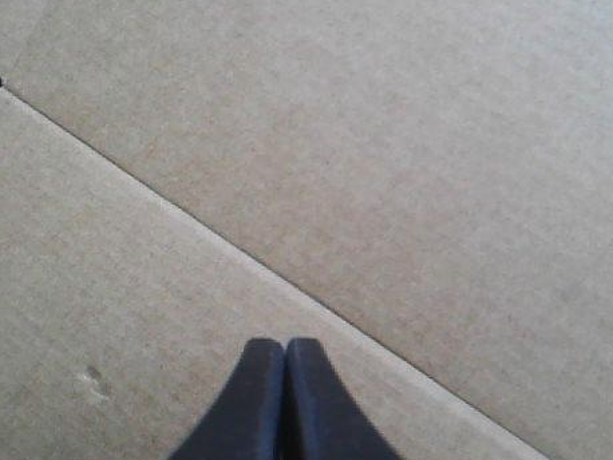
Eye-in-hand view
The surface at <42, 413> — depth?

I'd say 203 mm.

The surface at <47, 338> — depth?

I'd say 209 mm.

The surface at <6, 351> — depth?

I'd say 208 mm.

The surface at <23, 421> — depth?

I'd say 203 mm.

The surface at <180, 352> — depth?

I'd say 208 mm.

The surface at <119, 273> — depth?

I'd say 214 mm.

